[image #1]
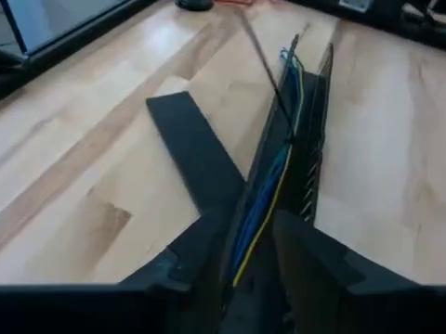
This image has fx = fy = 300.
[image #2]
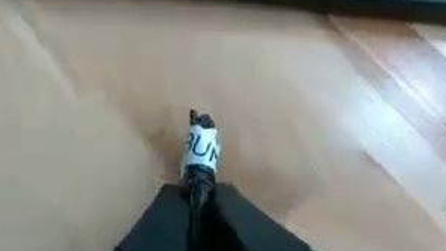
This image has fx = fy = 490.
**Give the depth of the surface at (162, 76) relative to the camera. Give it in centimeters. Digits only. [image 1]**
38.5

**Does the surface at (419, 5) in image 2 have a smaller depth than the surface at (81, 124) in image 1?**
Yes

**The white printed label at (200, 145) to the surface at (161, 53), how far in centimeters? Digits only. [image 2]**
2.9

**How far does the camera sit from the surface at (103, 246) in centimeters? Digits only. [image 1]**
23.8

